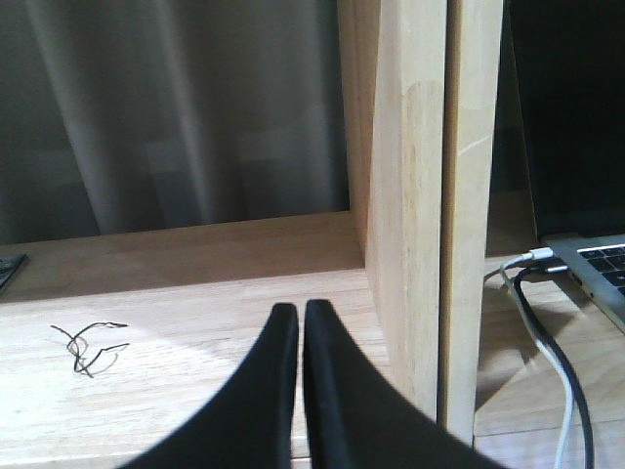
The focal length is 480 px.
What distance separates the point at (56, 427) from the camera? 12.3 inches from the camera.
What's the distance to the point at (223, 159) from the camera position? It's 24.6 inches away.
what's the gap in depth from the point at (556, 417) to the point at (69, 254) Roughly 9.5 inches.
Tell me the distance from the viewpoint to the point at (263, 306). 16.1 inches from the camera.
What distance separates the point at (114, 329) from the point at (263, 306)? I'd say 4.8 inches.
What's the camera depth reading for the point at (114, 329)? The camera is 15.7 inches from the point at (114, 329).
